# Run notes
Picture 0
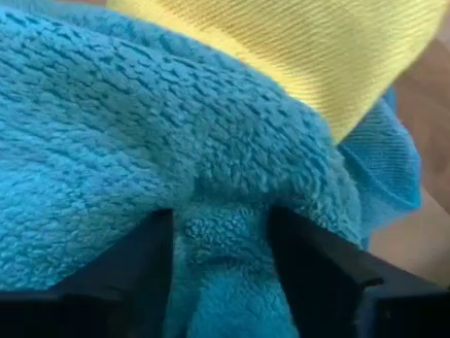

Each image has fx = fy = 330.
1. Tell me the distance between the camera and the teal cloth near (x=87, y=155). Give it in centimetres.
8.8 centimetres
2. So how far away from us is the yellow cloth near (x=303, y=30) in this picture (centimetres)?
12.4 centimetres
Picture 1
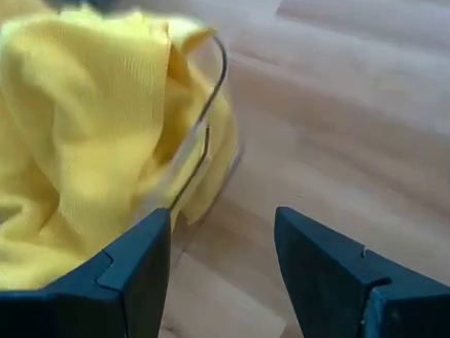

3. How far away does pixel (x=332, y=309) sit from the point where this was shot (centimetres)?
7.3 centimetres
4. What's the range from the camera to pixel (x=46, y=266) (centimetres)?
16.4 centimetres
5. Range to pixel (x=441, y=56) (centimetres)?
26.2 centimetres
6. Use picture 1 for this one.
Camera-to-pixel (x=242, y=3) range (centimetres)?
33.0 centimetres
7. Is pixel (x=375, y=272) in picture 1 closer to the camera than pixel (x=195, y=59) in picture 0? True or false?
true
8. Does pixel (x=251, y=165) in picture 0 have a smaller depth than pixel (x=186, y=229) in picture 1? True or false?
true
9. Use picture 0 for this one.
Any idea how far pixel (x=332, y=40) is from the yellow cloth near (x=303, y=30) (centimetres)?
1.1 centimetres
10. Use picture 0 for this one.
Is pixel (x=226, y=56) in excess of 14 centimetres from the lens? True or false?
false
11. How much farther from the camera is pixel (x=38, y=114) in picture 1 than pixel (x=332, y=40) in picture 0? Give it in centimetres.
5.3 centimetres
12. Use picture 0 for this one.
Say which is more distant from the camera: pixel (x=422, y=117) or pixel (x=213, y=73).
pixel (x=422, y=117)
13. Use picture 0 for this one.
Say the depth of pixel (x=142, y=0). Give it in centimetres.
12.4 centimetres
